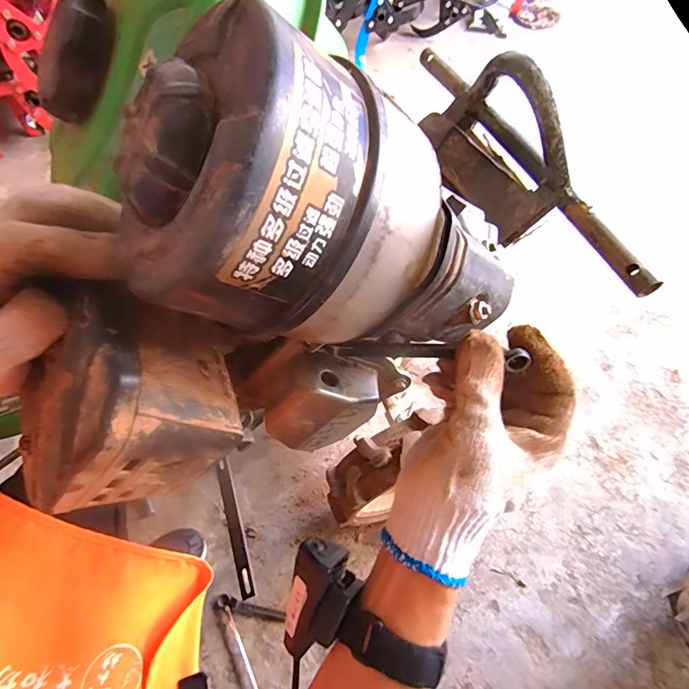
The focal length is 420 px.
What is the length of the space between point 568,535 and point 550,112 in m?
0.839

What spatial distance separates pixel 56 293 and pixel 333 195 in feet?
0.533

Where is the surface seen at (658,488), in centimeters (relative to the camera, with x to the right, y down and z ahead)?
(68.0, 31.2, 91.4)

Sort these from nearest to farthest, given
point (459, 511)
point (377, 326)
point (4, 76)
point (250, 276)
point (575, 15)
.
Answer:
point (250, 276), point (377, 326), point (459, 511), point (4, 76), point (575, 15)

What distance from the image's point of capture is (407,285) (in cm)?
20.3

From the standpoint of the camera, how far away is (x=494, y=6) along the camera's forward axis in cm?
185.8

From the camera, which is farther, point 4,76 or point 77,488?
point 4,76

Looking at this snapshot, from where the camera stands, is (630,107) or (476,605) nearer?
(476,605)

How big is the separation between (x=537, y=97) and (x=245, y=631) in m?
0.925

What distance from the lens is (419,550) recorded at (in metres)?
0.262

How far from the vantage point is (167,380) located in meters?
0.236

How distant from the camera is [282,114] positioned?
0.141 meters

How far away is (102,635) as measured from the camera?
45.2 cm

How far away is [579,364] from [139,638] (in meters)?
1.023

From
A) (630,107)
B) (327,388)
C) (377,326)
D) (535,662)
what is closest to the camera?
(377,326)

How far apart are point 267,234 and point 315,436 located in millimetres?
195

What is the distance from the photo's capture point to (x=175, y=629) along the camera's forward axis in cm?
50.8

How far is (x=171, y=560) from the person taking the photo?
20.07 inches

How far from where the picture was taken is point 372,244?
17.7cm

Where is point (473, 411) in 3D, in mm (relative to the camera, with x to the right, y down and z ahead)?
(78, 40, 255)

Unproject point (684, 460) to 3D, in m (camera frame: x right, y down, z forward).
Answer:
(0.753, 0.257, 0.936)

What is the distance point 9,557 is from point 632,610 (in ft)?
3.383

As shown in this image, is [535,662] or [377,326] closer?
[377,326]
